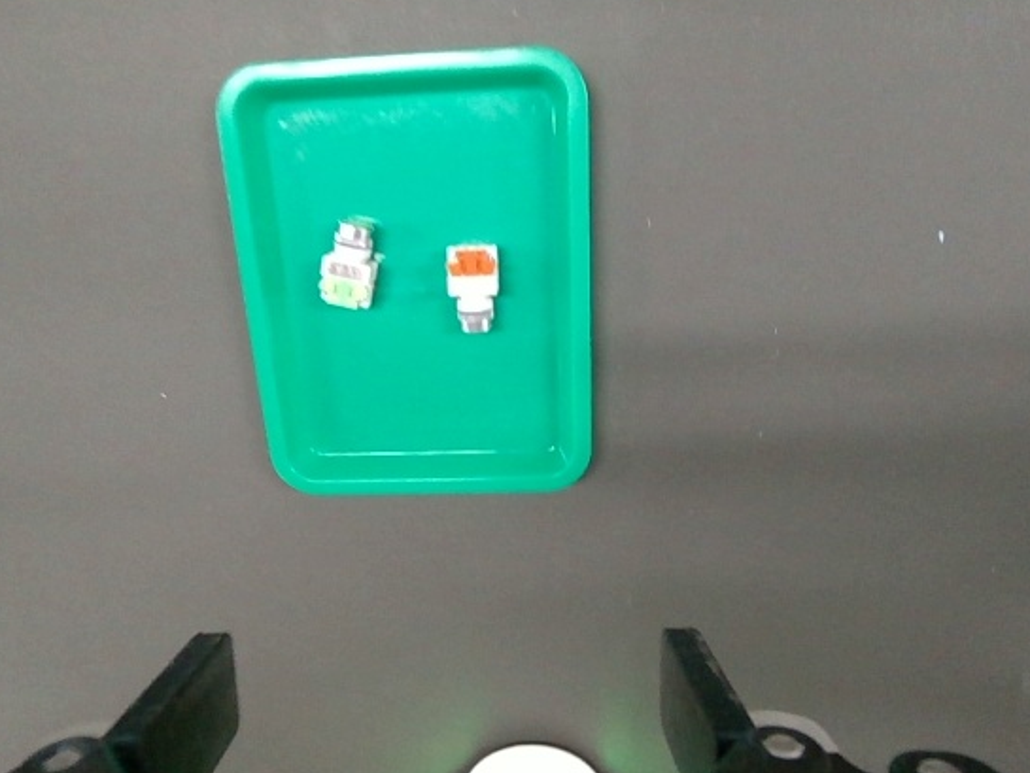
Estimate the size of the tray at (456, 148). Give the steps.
Real size ≈ 33.4 cm
Edge pixels: (399, 54), (425, 492)
Size in the image = sqrt((425 - 399)^2 + (492 - 54)^2) = 439 px
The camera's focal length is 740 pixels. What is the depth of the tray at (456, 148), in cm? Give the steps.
Distance from the camera = focal length * real size / size in the image = 740 * 33.4 / 439 = 56.3 cm
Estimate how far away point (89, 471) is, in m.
0.659
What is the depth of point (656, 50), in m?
0.516
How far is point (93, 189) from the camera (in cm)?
57.5
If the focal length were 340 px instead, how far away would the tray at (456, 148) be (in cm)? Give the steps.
Distance from the camera = focal length * real size / size in the image = 340 * 33.4 / 439 = 25.9 cm
